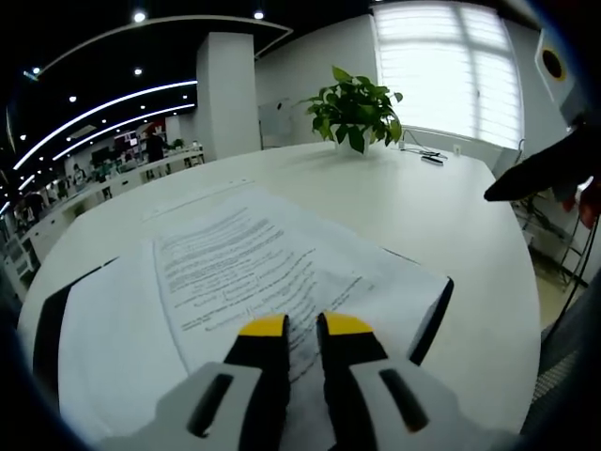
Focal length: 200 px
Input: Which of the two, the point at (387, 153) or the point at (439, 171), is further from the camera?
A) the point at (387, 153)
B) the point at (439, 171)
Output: A) the point at (387, 153)
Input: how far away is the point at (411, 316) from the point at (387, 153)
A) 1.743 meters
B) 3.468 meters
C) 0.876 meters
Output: C) 0.876 meters
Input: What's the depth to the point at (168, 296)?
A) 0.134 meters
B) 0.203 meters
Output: A) 0.134 meters
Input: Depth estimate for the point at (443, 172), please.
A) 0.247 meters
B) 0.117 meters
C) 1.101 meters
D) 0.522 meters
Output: D) 0.522 meters
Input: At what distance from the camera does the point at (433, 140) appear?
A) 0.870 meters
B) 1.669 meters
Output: B) 1.669 meters
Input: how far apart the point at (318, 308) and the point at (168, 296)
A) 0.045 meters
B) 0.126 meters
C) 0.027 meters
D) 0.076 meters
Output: B) 0.126 meters
